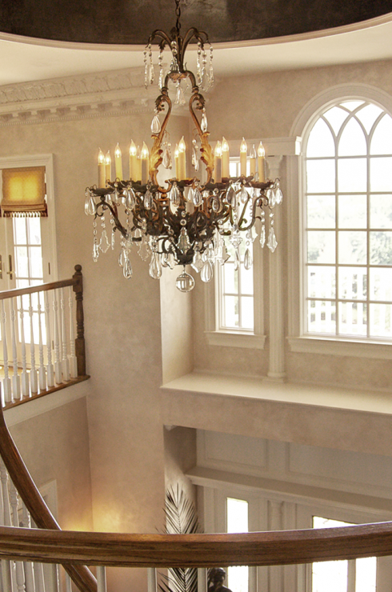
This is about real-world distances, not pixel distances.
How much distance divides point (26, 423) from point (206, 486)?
75.5 inches

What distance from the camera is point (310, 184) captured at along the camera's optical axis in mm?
6400

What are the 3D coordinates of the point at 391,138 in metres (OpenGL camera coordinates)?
(1.68, 1.36, -5.99)

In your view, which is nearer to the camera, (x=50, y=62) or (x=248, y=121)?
(x=50, y=62)

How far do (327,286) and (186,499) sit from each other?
8.37 feet

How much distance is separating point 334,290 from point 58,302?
2.61 m

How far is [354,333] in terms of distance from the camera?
6374 mm

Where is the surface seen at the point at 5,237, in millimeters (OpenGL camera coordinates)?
(-2110, 650, -7589)

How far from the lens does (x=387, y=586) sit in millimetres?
5777

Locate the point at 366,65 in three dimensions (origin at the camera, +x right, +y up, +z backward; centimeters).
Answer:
(144, 195, -589)

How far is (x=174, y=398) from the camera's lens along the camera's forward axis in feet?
21.4

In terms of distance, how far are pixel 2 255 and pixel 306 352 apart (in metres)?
3.53

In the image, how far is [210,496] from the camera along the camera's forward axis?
6.97 meters

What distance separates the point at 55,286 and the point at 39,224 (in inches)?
40.3

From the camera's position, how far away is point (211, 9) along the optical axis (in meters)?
4.45

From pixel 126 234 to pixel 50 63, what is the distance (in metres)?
2.94

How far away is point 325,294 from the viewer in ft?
21.2

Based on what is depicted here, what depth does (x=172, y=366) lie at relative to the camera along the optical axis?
22.0 feet

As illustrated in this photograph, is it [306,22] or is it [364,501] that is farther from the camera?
[364,501]

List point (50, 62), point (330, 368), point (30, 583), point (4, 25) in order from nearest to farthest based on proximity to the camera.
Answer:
point (30, 583), point (4, 25), point (50, 62), point (330, 368)

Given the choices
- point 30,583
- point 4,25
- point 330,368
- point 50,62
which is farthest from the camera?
point 330,368

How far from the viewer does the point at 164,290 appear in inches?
256

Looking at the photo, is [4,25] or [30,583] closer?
[30,583]
